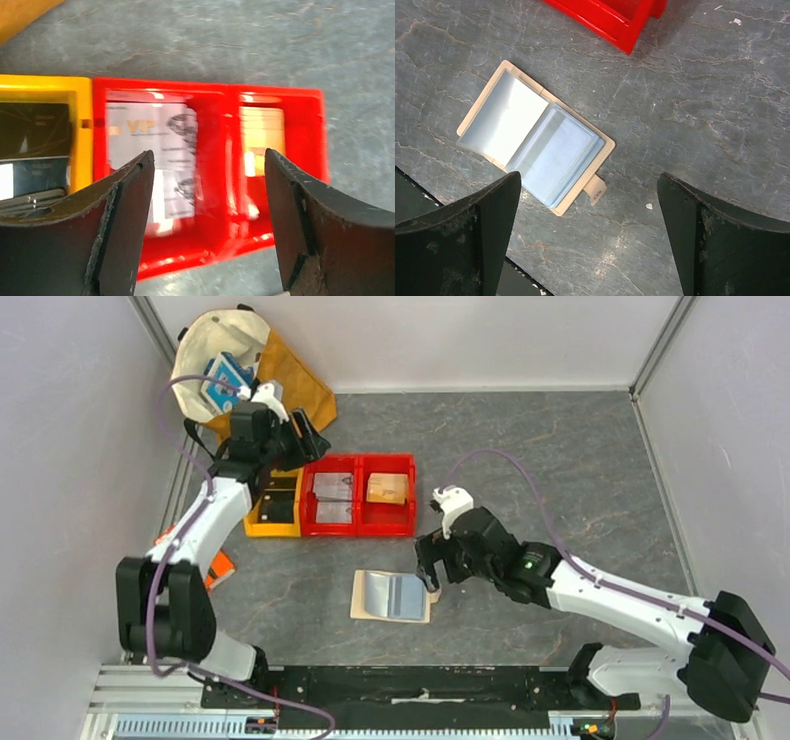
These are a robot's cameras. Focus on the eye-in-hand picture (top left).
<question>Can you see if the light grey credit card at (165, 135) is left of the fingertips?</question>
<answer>Yes.</answer>
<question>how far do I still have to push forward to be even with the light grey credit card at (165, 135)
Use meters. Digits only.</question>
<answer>0.100</answer>
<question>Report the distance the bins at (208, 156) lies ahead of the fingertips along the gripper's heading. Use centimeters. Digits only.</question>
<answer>7.8</answer>
